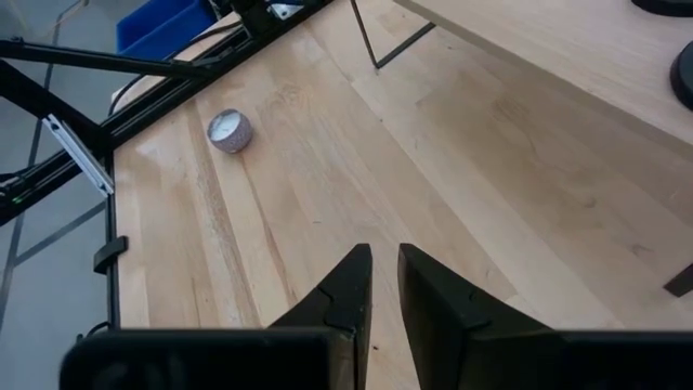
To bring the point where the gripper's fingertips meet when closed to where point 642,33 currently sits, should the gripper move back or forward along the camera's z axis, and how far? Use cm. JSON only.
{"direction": "forward", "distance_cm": 10.1}

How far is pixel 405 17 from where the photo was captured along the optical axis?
0.53 meters

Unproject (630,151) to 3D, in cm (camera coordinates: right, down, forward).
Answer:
(26.2, -4.2, 32.1)

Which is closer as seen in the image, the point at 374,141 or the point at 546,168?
the point at 546,168

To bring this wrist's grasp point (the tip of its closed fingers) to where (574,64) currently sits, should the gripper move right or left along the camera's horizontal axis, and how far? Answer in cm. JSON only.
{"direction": "right", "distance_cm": 13.1}

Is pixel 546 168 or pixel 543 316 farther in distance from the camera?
pixel 546 168

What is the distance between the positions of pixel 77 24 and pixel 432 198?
470.1 centimetres

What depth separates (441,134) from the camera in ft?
1.33

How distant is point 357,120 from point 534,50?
25.5cm

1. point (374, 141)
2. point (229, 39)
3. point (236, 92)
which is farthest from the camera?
point (229, 39)

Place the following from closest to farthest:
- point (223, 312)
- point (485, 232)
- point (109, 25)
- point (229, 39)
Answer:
point (485, 232)
point (223, 312)
point (229, 39)
point (109, 25)

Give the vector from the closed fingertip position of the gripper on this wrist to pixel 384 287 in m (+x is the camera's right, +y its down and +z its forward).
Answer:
(0.026, 0.071, 0.234)

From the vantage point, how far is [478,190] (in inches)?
14.04

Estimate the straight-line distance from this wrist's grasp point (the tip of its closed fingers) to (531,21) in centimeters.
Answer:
23.0

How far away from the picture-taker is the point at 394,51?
0.50 m

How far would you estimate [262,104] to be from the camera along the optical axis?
1.807 feet

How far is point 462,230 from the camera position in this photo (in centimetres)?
34.3

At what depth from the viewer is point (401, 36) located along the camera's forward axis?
0.51 meters

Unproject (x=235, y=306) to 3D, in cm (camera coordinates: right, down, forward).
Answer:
(-12.7, 12.4, 39.5)

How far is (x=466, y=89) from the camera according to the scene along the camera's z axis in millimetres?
422

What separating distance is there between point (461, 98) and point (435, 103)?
31 millimetres

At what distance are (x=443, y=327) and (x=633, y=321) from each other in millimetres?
287

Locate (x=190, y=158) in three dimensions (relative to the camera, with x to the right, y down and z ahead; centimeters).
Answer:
(-25.1, -5.9, 55.3)

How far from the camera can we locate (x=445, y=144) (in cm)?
39.6

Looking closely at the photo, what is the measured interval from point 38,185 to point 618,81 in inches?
34.08

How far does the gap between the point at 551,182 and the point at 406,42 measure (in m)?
0.29

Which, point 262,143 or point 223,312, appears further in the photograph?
point 262,143
